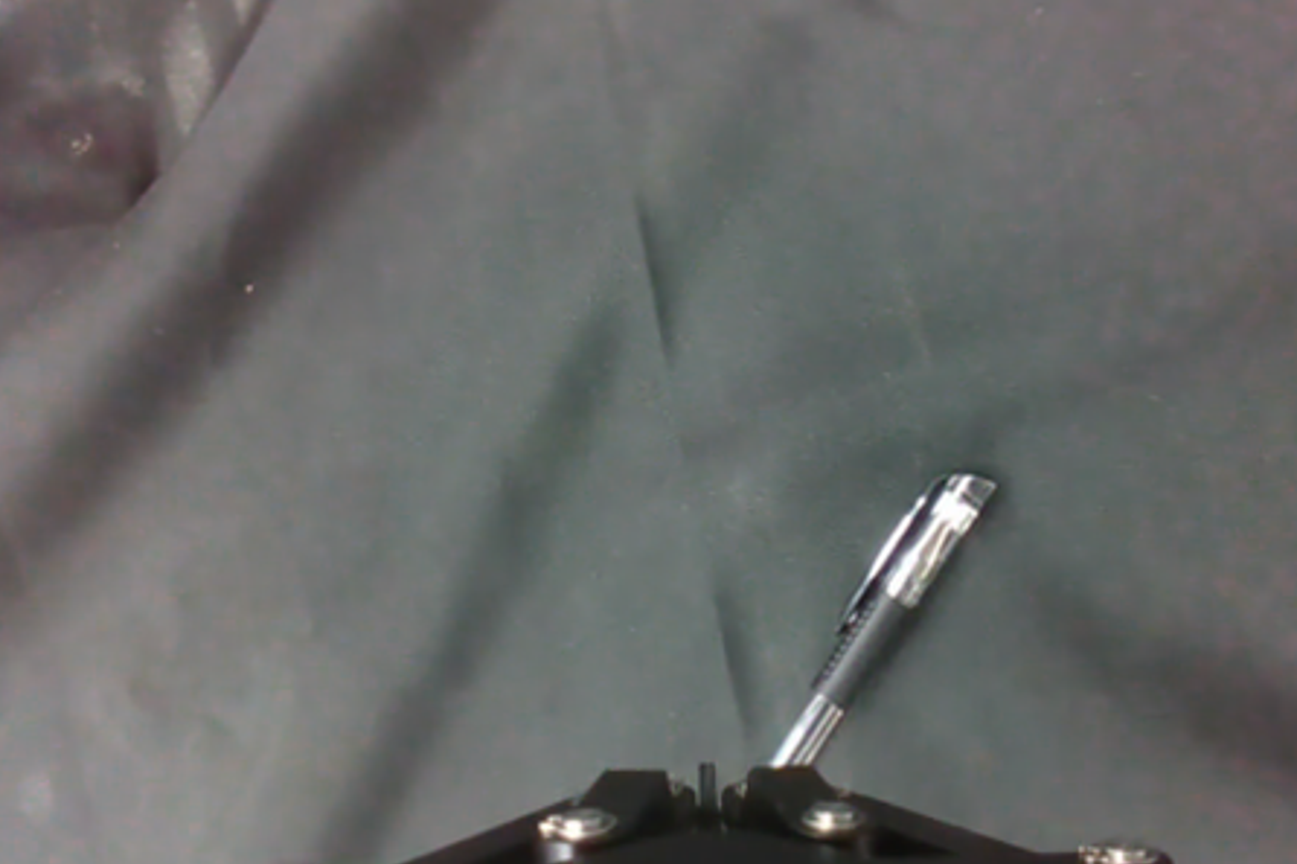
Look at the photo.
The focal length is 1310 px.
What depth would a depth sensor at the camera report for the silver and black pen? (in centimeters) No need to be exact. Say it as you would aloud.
thirty-two centimetres
